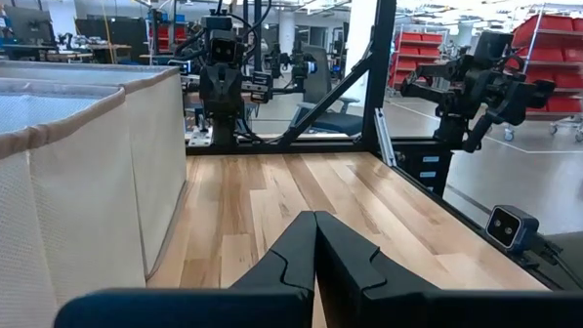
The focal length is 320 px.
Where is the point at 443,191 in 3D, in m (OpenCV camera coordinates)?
(0.430, 0.079, 0.891)

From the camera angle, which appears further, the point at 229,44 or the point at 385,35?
the point at 385,35

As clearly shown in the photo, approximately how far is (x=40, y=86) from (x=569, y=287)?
1.825ft

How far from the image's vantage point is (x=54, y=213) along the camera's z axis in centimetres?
15.1

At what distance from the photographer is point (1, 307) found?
0.404 feet

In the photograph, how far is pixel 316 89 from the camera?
7.071 feet

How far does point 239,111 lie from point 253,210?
0.294 metres

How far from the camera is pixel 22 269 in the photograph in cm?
13.2

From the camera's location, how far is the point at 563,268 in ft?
1.161

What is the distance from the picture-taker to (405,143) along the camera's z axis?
827 mm

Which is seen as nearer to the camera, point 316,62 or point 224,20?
point 224,20

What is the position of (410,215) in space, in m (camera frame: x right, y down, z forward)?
(0.189, 0.081, 0.500)

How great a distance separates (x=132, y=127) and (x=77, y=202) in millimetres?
110

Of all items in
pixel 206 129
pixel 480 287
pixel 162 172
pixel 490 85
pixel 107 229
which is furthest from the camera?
pixel 206 129

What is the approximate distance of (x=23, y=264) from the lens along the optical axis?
0.133 metres

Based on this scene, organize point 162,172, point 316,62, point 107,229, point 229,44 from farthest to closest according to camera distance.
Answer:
1. point 316,62
2. point 229,44
3. point 162,172
4. point 107,229

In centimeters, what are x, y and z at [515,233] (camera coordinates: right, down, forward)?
(28.1, 8.8, 39.4)

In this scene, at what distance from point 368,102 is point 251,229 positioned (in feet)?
1.556

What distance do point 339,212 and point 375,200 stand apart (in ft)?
0.269

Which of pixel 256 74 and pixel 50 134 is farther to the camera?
pixel 256 74

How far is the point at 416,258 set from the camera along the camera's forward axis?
396 millimetres

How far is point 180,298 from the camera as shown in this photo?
0.034 m

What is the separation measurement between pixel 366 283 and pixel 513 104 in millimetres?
716
